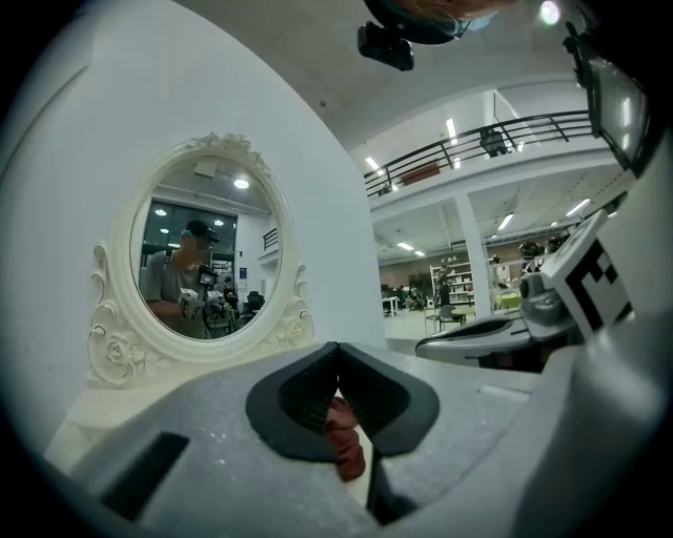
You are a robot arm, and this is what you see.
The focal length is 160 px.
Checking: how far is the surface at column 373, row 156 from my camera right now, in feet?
12.8 feet.
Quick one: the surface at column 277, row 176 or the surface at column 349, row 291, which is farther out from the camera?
The surface at column 349, row 291.
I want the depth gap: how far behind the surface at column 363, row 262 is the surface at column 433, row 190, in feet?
3.9 feet.
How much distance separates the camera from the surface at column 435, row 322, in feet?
9.6 feet.
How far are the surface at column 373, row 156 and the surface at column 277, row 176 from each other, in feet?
14.8 feet.
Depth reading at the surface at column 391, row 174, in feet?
9.8 feet.
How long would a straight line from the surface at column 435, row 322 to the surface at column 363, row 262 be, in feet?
9.8 feet.
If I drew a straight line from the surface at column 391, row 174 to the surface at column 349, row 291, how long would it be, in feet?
10.4 feet.
